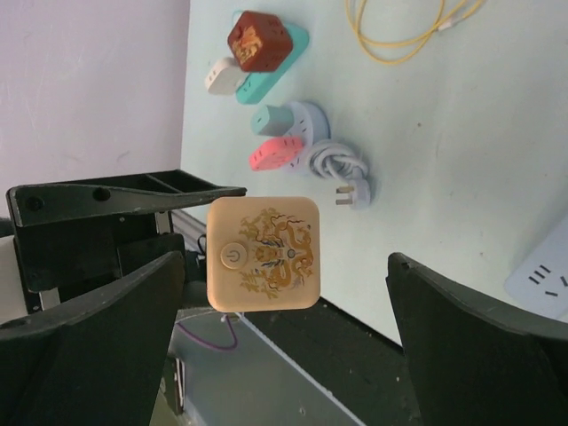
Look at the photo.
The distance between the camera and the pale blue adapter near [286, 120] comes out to 45.9cm.
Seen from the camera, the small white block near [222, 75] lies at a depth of 49.5cm.
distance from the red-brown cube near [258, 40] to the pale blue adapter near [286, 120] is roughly 10.1cm
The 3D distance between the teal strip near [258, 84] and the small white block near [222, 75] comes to 5.8cm.
